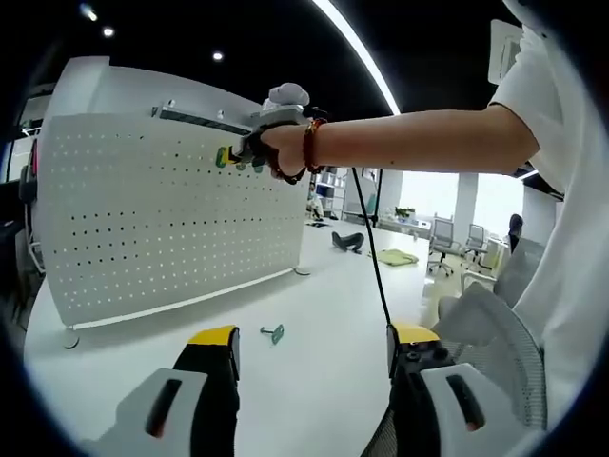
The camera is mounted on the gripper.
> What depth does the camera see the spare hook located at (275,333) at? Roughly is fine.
~317 millimetres
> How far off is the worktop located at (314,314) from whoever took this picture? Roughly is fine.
~424 millimetres
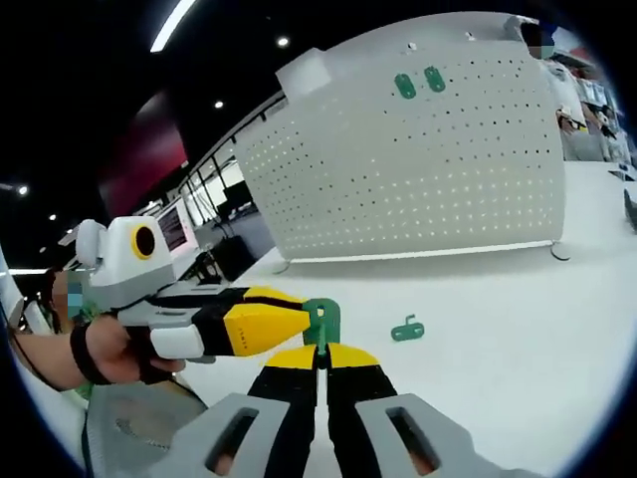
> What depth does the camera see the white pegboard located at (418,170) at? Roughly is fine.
~313 millimetres
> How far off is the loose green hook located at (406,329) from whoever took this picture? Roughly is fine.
~238 millimetres
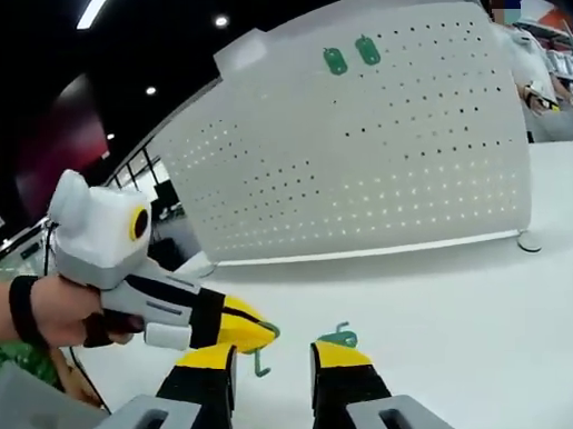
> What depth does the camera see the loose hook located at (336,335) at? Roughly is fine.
~221 millimetres
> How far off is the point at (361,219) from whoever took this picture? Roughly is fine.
~372 millimetres
